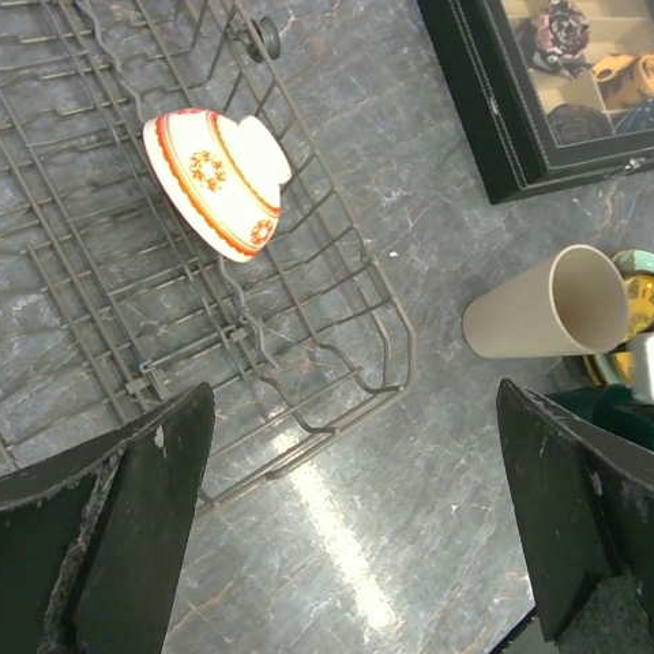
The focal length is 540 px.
**Question:** Measure the sideways offset of the beige cup @ (581, 296) from the jaws. No need to be exact.
**Answer:** Right by 19 centimetres.

**Question:** In the direction the gripper is pointing, how far off is the dish rack @ (72, 303)? No need to be exact.
**Answer:** 17 centimetres.

**Question:** Do I correct left or right to get aligned with the dish rack @ (72, 303)?
**Answer:** Left.

**Question:** How far in the gripper's pointing direction does the beige cup @ (581, 296) lie beyond the fingertips? No need to be exact.
**Answer:** 24 centimetres.

